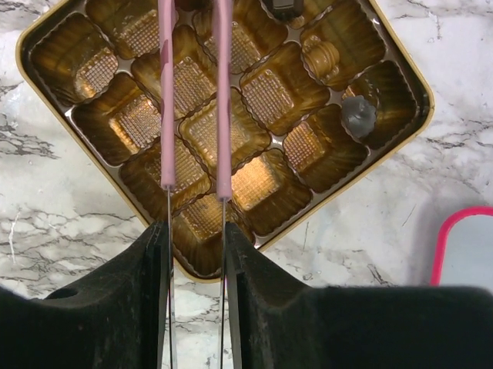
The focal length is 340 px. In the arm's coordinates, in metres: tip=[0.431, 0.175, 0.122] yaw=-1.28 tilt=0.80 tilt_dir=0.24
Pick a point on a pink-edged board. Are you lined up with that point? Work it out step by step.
Pink-edged board: at (489, 254)
Spot straight below the gripper: (196, 202)
Error right in the image ~ 0.198 m
Error up in the image ~ -0.034 m
Image right, in the arm's axes = (cos(yaw), sin(yaw)) = (cos(-1.28), sin(-1.28)) = (0.287, -0.958)
Image up, in the arm's axes = (-sin(yaw), cos(yaw)) = (0.958, 0.287)
Move = error right * image right + error up * image up = 0.198 * (0.287, -0.958) + (-0.034) * (0.958, 0.287) = (0.024, -0.199) m
New position = tip + move = (0.431, 0.175) + (0.024, -0.199) = (0.455, -0.024) m
Distance to move = sqrt(0.024**2 + (-0.199)**2) = 0.200 m
Lined up (within 0.02 m)? 0.200 >= 0.02, so no
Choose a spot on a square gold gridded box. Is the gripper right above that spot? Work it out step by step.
Square gold gridded box: at (85, 65)
Spot straight below the gripper: (196, 202)
Error right in the image ~ -0.077 m
Error up in the image ~ 0.096 m
Image right, in the arm's axes = (cos(yaw), sin(yaw)) = (cos(-1.28), sin(-1.28)) = (0.287, -0.958)
Image up, in the arm's axes = (-sin(yaw), cos(yaw)) = (0.958, 0.287)
Move = error right * image right + error up * image up = -0.077 * (0.287, -0.958) + 0.096 * (0.958, 0.287) = (0.070, 0.101) m
New position = tip + move = (0.431, 0.175) + (0.070, 0.101) = (0.501, 0.276) m
Distance to move = sqrt(0.070**2 + 0.101**2) = 0.123 m
Lined up (within 0.02 m)? 0.123 >= 0.02, so no
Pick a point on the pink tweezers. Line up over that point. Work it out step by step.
Pink tweezers: at (166, 115)
Spot straight below the gripper: (196, 202)
Error right in the image ~ -0.013 m
Error up in the image ~ 0.049 m
Image right, in the arm's axes = (cos(yaw), sin(yaw)) = (cos(-1.28), sin(-1.28)) = (0.287, -0.958)
Image up, in the arm's axes = (-sin(yaw), cos(yaw)) = (0.958, 0.287)
Move = error right * image right + error up * image up = -0.013 * (0.287, -0.958) + 0.049 * (0.958, 0.287) = (0.043, 0.027) m
New position = tip + move = (0.431, 0.175) + (0.043, 0.027) = (0.474, 0.202) m
Distance to move = sqrt(0.043**2 + 0.027**2) = 0.051 m
Lined up before the move (within 0.02 m)? 0.051 >= 0.02, so no
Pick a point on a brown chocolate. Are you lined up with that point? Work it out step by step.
Brown chocolate: at (326, 55)
Spot straight below the gripper: (196, 202)
Error right in the image ~ 0.085 m
Error up in the image ~ 0.099 m
Image right, in the arm's axes = (cos(yaw), sin(yaw)) = (cos(-1.28), sin(-1.28)) = (0.287, -0.958)
Image up, in the arm's axes = (-sin(yaw), cos(yaw)) = (0.958, 0.287)
Move = error right * image right + error up * image up = 0.085 * (0.287, -0.958) + 0.099 * (0.958, 0.287) = (0.119, -0.053) m
New position = tip + move = (0.431, 0.175) + (0.119, -0.053) = (0.550, 0.122) m
Distance to move = sqrt(0.119**2 + (-0.053)**2) = 0.130 m
Lined up (within 0.02 m)? 0.130 >= 0.02, so no
